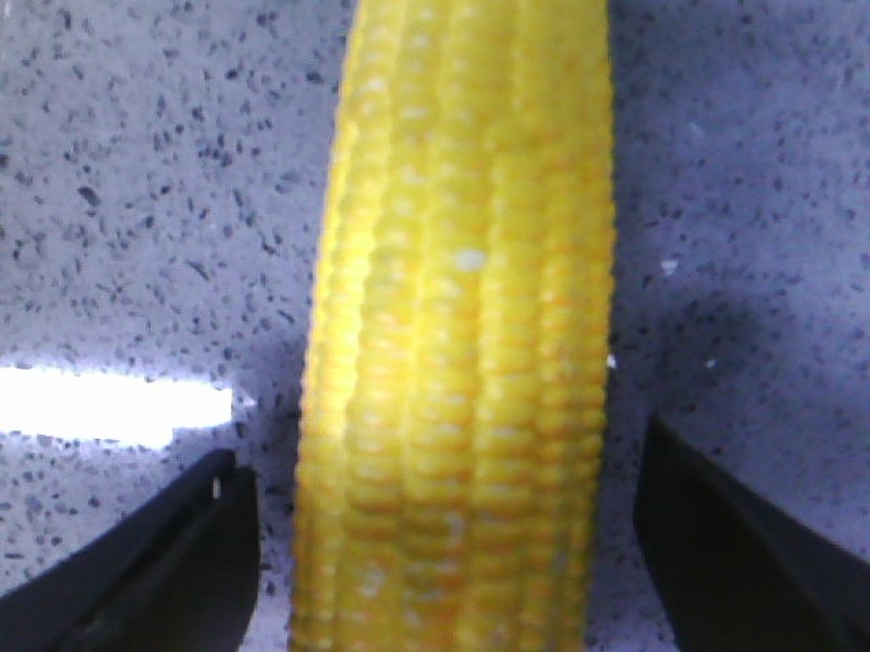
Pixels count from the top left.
what in-plane offset gets the end effector aligned with the corn in the wrist cam view -> 0.1 cm to the right, 3.4 cm up
